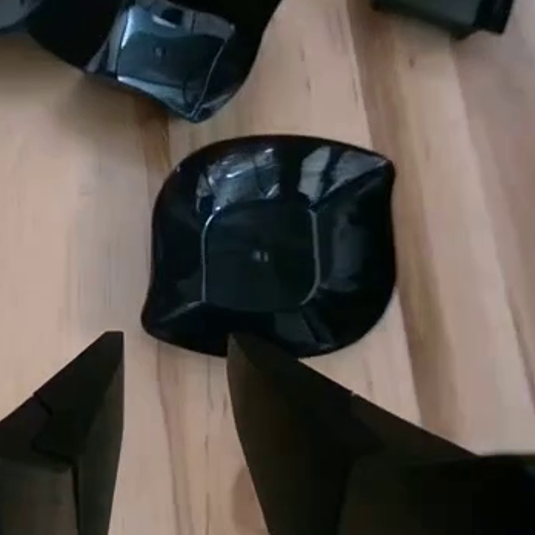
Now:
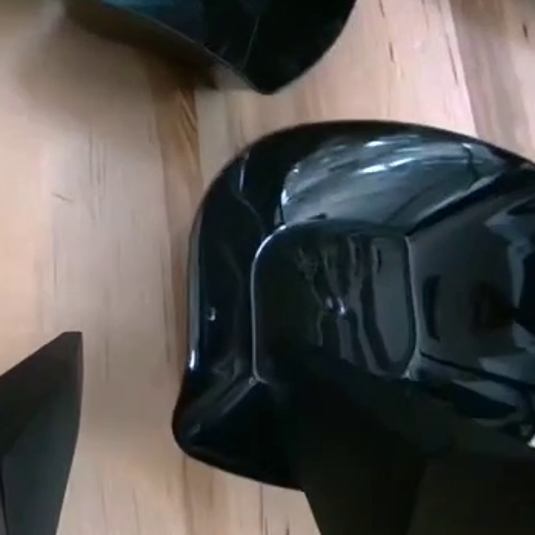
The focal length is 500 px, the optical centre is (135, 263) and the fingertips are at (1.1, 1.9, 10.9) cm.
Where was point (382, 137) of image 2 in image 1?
[275, 146]
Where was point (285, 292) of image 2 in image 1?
[226, 249]
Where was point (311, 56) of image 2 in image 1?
[229, 97]
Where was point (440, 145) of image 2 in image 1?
[316, 149]
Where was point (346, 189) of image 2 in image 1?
[257, 181]
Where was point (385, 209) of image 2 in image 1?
[288, 192]
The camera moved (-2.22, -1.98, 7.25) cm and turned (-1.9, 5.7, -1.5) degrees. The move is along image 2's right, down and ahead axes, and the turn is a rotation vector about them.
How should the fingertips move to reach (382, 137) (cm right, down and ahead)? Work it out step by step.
Match in image 1: (275, 146)
Lens distortion: small
Without the rotation = (275, 146) rotated by (1.9, -5.7, 1.5) degrees = (227, 134)
Disparity in x = 227 - 382 = -155 px
Pixels from centre = 227 - 135 = 92 px
Depth = (focal length · move right - pixels from centre · move ahead) / disparity = (500 · (-2.22) - 92 · 7.25) / (-155) = (-1110 - 667) / (-155) = -1777 / (-155) = 11.5 cm
Right of the camera = (x - centre x) · depth / focal length = (382 - 135) · 11.5 / 500 = 5.7 cm
Down from the camera = (y - centre y) · depth / focal length = (137 - 263) · 11.5 / 500 = -2.9 cm
Offset = (right, down, depth) - fingertips = (5.7, -2.9, 11.5) - (1.1, 1.9, 10.9) = (4.6, -4.8, 0.6) cm
Would closing now pinch that exact spot? no
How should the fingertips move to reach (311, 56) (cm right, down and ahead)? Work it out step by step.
Match in image 1: (229, 97)
Lens distortion: small
Without the rotation = (229, 97) rotated by (1.9, -5.7, 1.5) degrees = (184, 83)
Disparity in x = 184 - 311 = -127 px
Pixels from centre = 184 - 135 = 49 px
Depth = (focal length · move right - pixels from centre · move ahead) / disparity = (500 · (-2.22) - 49 · 7.25) / (-127) = (-1110 - 355.25) / (-127) = -1465.25 / (-127) = 11.5 cm
Right of the camera = (x - centre x) · depth / focal length = (311 - 135) · 11.5 / 500 = 4.0 cm
Down from the camera = (y - centre y) · depth / focal length = (56 - 263) · 11.5 / 500 = -4.8 cm
Offset = (right, down, depth) - fingertips = (4.0, -4.8, 11.5) - (1.1, 1.9, 10.9) = (2.9, -6.7, 0.6) cm
Would closing now pinch that exact spot? no
